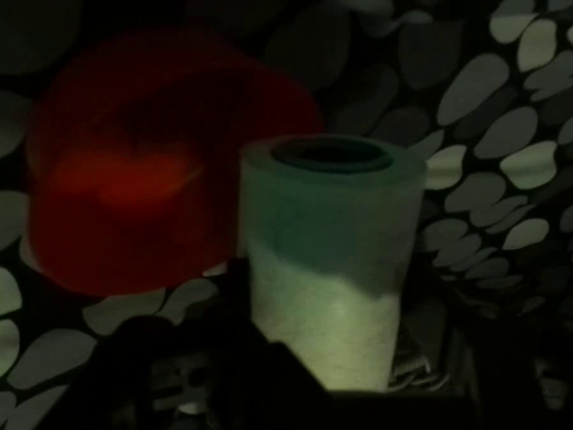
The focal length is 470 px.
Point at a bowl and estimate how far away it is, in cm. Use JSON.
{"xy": [125, 217], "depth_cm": 22.2}
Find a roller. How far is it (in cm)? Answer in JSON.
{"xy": [324, 255], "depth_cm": 13.6}
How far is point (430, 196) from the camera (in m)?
0.344
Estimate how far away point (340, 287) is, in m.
0.140
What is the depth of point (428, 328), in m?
0.142
